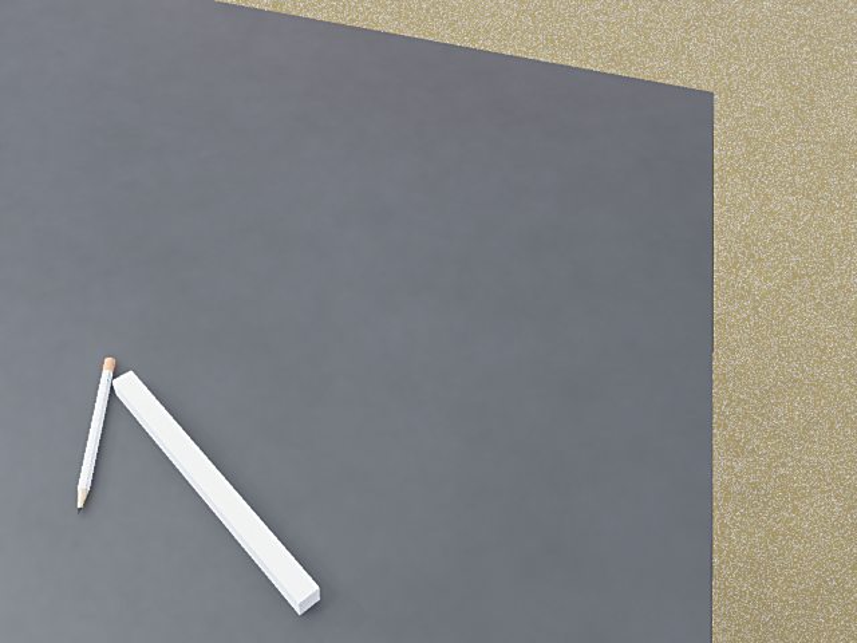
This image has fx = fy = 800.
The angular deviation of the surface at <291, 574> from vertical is 90°.
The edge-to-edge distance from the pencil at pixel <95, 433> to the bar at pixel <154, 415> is 0.2 inches.
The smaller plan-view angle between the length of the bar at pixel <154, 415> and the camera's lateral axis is 47°.
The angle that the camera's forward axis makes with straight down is 44°.
